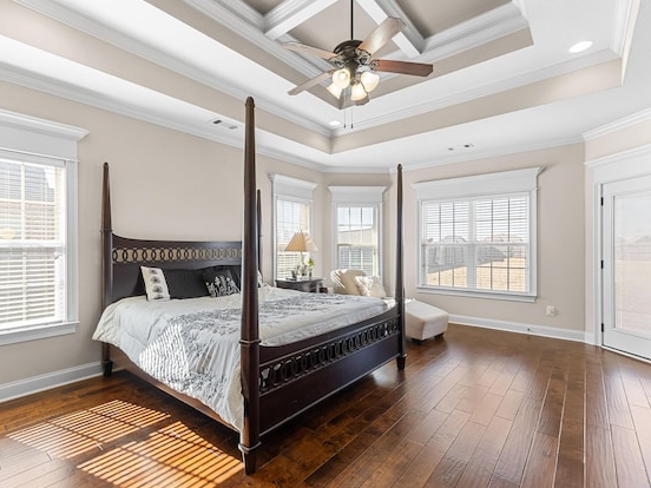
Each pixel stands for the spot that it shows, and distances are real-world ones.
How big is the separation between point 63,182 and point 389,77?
141 inches

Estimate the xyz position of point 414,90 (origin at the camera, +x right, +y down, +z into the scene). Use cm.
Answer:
(99, -173, 398)

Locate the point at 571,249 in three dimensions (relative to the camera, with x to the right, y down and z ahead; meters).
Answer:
(3.27, 0.07, 4.83)

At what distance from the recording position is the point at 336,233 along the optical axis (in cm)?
637

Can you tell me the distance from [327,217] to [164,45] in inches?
153

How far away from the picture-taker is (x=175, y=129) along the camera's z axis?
3952 mm

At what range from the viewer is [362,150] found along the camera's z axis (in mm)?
5143

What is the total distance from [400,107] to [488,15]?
4.51 ft

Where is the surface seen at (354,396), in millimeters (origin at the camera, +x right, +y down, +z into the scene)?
(235, 1283, 2932)

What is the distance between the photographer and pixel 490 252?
548 centimetres

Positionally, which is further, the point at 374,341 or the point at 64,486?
the point at 374,341

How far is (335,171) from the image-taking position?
6311mm

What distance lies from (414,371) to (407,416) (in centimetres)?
96

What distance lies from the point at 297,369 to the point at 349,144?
3.69 meters

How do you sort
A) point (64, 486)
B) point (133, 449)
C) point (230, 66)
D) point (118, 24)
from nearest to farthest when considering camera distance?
1. point (64, 486)
2. point (133, 449)
3. point (118, 24)
4. point (230, 66)

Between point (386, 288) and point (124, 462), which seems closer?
point (124, 462)

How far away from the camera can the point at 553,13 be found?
8.93 feet

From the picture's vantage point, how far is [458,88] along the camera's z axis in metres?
3.95

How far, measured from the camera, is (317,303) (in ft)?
10.5

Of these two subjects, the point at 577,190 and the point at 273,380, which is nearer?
the point at 273,380

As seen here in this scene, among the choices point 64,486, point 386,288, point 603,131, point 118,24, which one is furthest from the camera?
point 386,288

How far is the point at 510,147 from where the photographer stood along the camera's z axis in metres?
5.18

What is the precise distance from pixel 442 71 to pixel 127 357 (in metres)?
4.14
